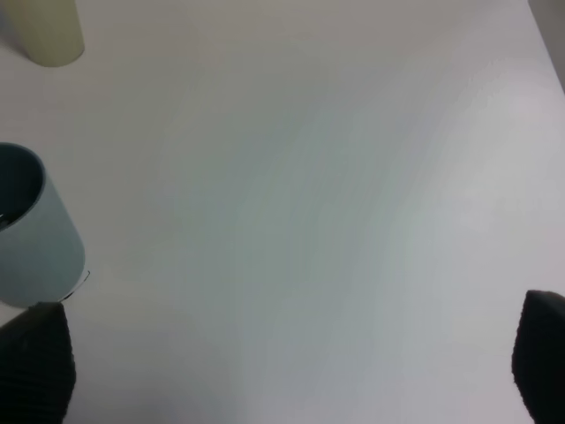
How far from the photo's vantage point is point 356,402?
0.30 m

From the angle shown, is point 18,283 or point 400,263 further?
point 400,263

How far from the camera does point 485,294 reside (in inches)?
13.72

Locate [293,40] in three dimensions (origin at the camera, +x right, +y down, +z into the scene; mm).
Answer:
(8, -157, 493)

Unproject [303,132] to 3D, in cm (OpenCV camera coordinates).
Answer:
(1.5, -6.3, 42.1)

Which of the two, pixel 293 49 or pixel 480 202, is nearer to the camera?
pixel 480 202

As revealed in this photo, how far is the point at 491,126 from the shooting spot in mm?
447

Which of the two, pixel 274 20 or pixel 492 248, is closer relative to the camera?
pixel 492 248

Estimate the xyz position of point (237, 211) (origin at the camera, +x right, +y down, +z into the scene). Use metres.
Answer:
(-0.033, -0.001, 0.369)

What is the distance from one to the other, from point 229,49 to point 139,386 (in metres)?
0.30

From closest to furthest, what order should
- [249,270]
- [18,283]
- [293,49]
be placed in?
1. [18,283]
2. [249,270]
3. [293,49]

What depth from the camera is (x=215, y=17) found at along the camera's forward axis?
0.50 meters

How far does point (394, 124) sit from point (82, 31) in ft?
0.91

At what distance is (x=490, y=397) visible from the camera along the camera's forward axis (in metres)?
0.31

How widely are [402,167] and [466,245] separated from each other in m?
0.08

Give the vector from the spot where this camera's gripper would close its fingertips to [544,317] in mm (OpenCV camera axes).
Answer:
(50, -9, -10)

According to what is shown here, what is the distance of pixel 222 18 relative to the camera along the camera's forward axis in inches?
19.76

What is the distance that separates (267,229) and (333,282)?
57mm

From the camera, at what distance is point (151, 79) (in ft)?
1.45

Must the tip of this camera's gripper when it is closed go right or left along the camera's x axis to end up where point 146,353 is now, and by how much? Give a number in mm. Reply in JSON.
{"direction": "left", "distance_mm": 79}

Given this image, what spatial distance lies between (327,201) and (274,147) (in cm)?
6.4

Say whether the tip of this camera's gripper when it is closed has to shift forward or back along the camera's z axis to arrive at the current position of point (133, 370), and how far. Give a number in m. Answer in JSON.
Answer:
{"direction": "forward", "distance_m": 0.177}

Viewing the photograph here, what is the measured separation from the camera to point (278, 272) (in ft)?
1.12

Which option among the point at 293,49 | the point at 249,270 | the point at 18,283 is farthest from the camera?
the point at 293,49

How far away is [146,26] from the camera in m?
0.48

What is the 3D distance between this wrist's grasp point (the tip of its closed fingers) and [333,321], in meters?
0.21

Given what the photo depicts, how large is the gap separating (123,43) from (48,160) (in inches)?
5.51
